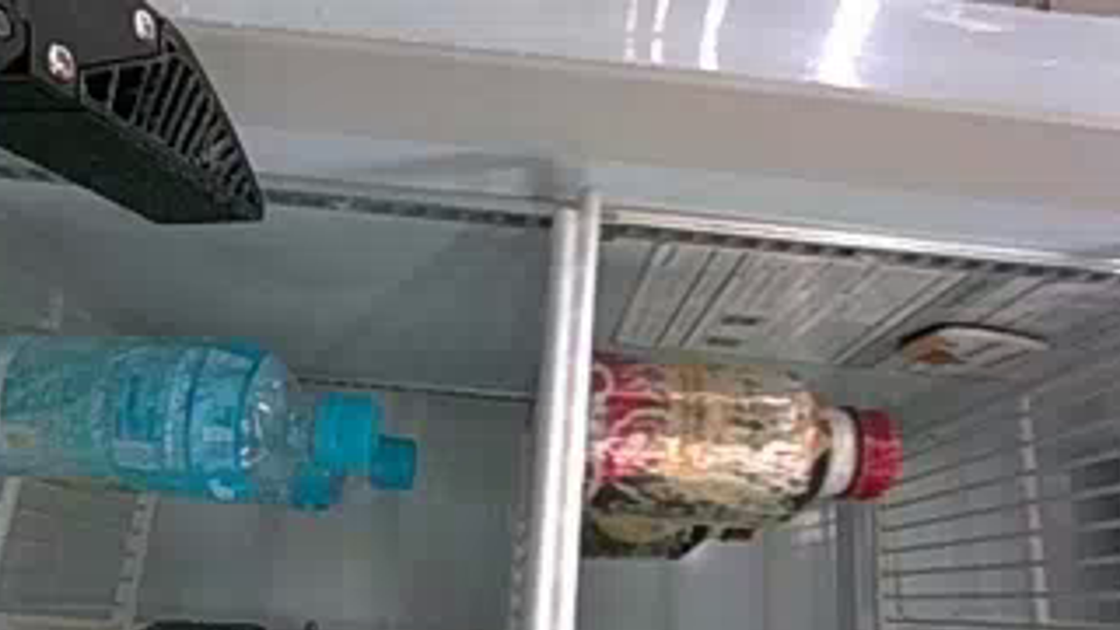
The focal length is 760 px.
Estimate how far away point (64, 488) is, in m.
0.46
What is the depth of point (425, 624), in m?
0.58
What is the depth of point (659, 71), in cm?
23.1
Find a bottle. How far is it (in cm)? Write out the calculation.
Location: (183, 418)
Endpoints: (133, 489), (145, 342)
Apparent size = √((145 - 133)² + (489 - 342)²) = 147 px
Physical size ≈ 5.9 cm
Distance from the camera = focal length × physical size / apparent size = 760 × 5.9 / 147 = 30.5 cm
